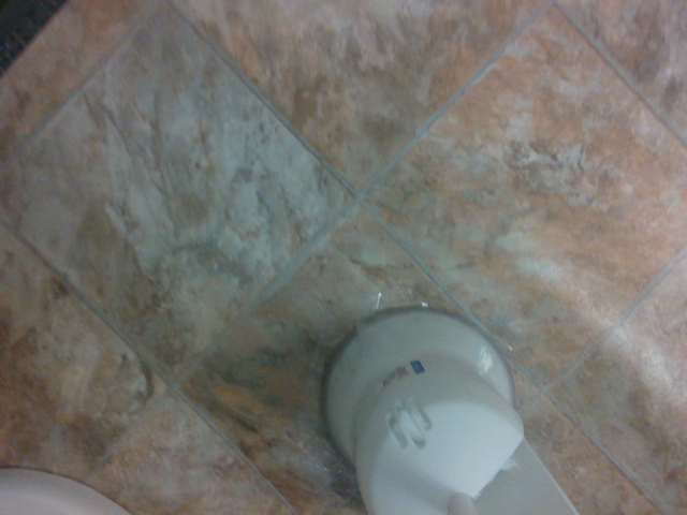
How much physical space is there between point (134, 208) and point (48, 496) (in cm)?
21.6

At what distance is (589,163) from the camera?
0.469 m

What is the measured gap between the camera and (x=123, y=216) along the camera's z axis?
47.4 cm

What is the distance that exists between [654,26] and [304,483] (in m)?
0.413

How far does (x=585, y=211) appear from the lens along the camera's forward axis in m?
0.471

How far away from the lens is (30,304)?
477mm

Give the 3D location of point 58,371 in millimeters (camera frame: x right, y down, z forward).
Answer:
(-208, 89, 481)

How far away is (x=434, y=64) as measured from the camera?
46.2cm

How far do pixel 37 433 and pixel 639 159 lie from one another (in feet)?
1.581

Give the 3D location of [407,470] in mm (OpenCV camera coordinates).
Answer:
(30, 106, 314)

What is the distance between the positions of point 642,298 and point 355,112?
0.808ft

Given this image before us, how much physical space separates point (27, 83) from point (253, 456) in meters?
0.313

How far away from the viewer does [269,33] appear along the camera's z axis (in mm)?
458

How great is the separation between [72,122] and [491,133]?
0.977 ft

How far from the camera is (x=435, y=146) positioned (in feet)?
1.529

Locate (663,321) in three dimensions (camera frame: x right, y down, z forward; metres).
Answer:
(0.231, 0.051, 0.476)

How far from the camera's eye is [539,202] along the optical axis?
1.542 feet

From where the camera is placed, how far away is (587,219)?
0.471 metres
